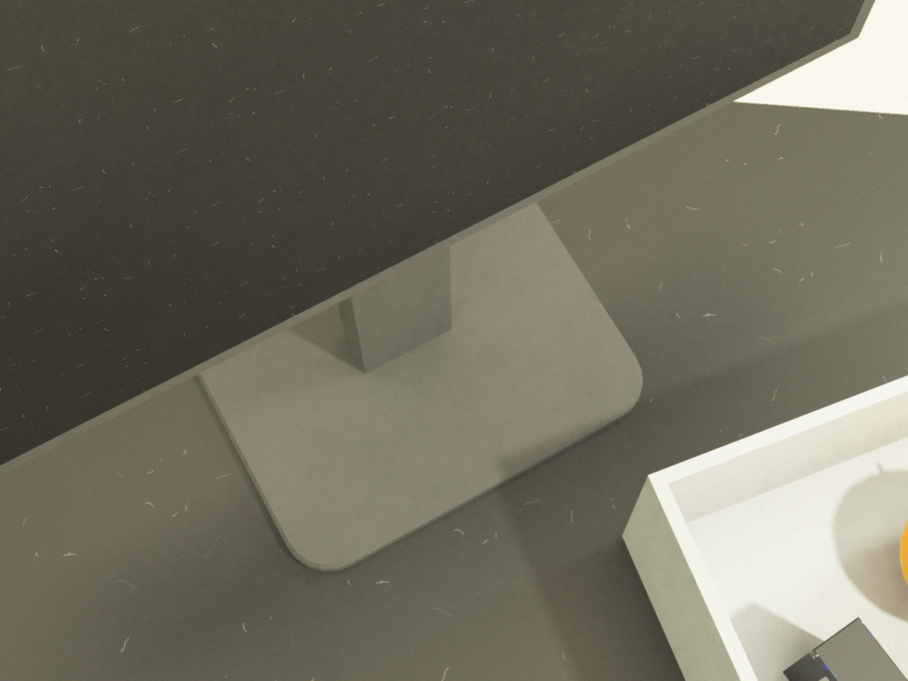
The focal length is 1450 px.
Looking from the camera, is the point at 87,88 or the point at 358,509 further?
the point at 358,509

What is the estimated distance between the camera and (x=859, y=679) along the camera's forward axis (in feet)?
2.256

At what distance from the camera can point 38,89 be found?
431 millimetres

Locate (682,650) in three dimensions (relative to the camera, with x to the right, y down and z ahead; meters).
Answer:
(0.117, 0.158, 0.741)

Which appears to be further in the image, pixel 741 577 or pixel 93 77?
pixel 741 577

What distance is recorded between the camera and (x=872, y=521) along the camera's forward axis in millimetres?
788

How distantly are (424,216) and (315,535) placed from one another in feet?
0.709

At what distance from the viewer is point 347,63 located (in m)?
0.506

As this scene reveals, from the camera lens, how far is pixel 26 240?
0.498 metres

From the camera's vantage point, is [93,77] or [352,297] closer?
[93,77]

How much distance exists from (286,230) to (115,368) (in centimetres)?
9.9

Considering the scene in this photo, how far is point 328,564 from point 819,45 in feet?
1.201

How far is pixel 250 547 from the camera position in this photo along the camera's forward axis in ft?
2.586

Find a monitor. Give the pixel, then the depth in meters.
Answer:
(330, 193), 0.583 meters

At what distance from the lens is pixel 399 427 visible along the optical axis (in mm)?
802

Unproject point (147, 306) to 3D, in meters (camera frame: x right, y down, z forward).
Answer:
(-0.123, -0.014, 0.585)

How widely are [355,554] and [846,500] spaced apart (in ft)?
0.880

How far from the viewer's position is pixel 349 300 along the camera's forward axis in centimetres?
72.4
